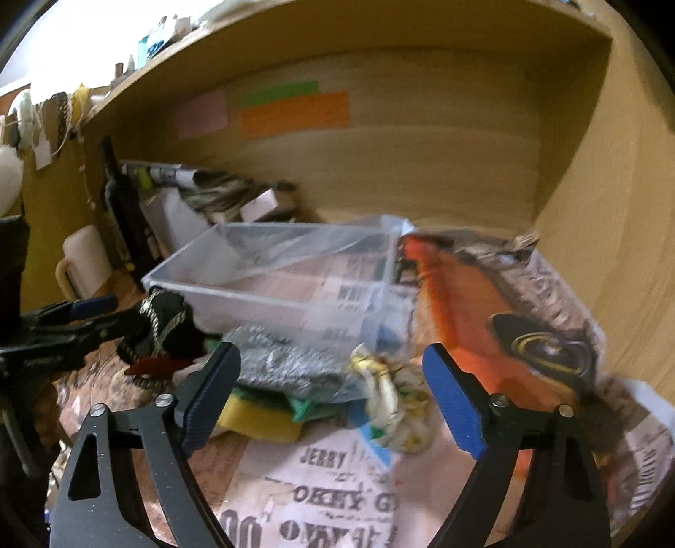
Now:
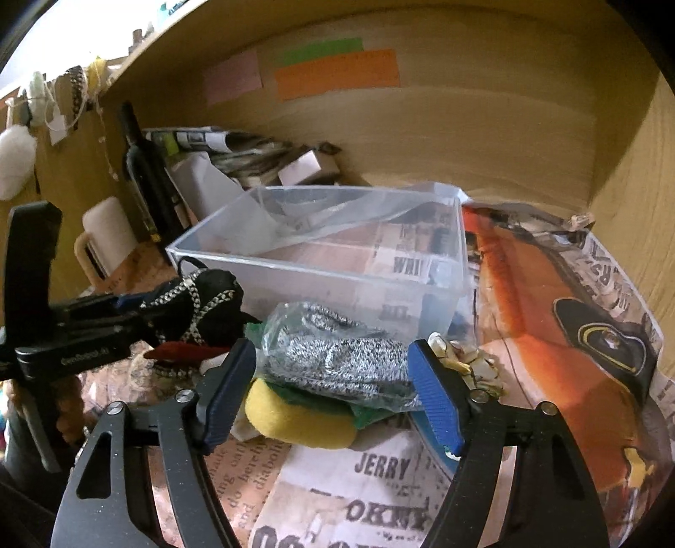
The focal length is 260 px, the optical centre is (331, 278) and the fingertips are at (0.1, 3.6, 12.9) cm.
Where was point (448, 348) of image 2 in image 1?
[370, 357]
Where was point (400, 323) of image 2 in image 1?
[340, 342]
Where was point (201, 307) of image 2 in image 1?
[161, 327]
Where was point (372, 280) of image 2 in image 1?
[319, 306]
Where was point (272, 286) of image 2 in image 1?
[232, 313]
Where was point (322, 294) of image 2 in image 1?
[274, 319]
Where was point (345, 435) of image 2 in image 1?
[292, 432]
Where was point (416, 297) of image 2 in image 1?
[356, 320]
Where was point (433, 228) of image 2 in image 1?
[378, 258]
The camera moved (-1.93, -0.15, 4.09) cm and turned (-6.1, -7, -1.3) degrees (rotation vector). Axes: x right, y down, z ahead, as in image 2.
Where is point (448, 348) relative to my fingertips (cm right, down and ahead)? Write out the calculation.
Same point in image 1: (370, 357)
Lens distortion: too large to triangulate
Depth ≈ 14.4 cm
Right of the camera ≈ 7.2 cm
Down from the camera ≈ 4.3 cm
Offset = (right, down, depth) − fingertips = (7.2, 4.3, 14.4) − (0.1, 3.6, 12.9) = (7.1, 0.7, 1.5) cm
Would closing now pinch that exact spot? no
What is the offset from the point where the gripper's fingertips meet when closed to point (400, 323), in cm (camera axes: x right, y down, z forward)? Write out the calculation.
Same point in image 1: (340, 342)
Lens distortion: too large to triangulate
Depth ≈ 16.9 cm
Right of the camera = (x − centre x) × depth ÷ focal length = (400 − 331) × 16.9 ÷ 260 = 4.5 cm
Down from the camera = (y − centre y) × depth ÷ focal length = (323 − 278) × 16.9 ÷ 260 = 2.9 cm
Offset = (right, down, depth) − fingertips = (4.5, 2.9, 16.9) − (0.1, 3.6, 12.9) = (4.4, -0.7, 4.0) cm
Would closing now pinch that exact spot? no
